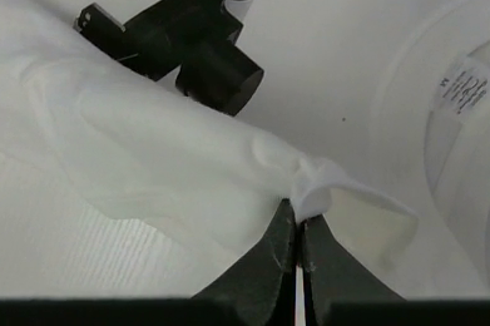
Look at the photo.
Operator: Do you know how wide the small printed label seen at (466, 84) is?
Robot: Roughly 21 millimetres
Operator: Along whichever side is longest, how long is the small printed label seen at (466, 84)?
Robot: Roughly 31 millimetres
